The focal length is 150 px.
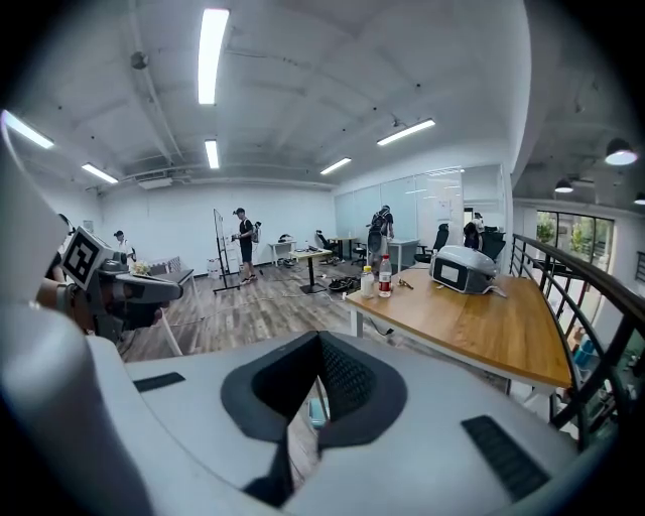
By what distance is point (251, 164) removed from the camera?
4.072 m

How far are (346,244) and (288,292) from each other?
3.327 m

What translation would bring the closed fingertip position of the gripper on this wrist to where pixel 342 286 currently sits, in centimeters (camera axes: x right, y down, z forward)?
(40.0, 48.9, 253.2)

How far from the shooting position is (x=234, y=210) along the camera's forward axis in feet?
14.163

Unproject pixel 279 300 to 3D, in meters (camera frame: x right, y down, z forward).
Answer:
(-0.683, 0.763, 2.491)

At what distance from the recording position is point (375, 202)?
437.0 cm

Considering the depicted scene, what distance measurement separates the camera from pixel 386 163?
12.479ft

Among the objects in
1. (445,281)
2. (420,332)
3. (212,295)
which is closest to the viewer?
(420,332)

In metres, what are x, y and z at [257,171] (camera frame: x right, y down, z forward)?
(-2.006, -2.716, 4.350)

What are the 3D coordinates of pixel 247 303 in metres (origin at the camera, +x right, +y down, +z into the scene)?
(-1.228, 0.812, 2.385)

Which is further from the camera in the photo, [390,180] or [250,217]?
[250,217]

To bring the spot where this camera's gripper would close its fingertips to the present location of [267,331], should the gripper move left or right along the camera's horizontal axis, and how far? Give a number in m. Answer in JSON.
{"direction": "left", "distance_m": 0.625}

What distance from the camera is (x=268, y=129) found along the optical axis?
3028 millimetres

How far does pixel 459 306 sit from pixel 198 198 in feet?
18.758

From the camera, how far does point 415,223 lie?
3423 mm

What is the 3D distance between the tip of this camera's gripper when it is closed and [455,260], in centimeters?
95.5

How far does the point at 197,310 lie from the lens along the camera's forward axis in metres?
2.089

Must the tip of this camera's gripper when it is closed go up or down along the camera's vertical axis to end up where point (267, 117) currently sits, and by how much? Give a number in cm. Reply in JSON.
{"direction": "up", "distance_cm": 314.2}

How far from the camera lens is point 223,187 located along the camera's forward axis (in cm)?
406.1

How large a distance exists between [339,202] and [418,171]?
317.1 centimetres

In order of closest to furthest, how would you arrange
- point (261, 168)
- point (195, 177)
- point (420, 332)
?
point (420, 332) < point (195, 177) < point (261, 168)

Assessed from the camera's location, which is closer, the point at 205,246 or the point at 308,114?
the point at 308,114

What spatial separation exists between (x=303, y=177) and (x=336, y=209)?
1767 millimetres

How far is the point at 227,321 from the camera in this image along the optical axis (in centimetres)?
184.6

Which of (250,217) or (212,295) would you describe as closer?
(212,295)

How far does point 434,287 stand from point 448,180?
343.4 centimetres

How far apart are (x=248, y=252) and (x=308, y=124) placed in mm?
3499
